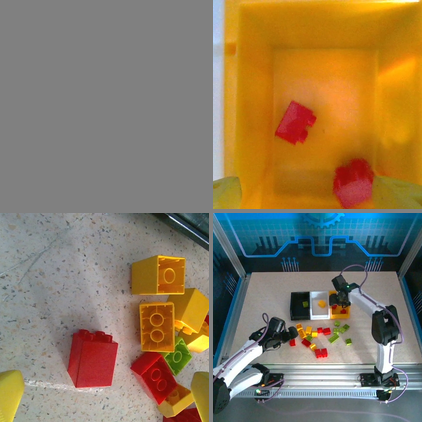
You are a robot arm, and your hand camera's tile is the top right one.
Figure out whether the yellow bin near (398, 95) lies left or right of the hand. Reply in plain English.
Right for the yellow bin near (398, 95).

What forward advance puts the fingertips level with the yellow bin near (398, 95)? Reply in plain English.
I'd say 57 mm.

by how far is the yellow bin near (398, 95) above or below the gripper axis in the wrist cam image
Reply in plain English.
Around 27 mm up, I think.

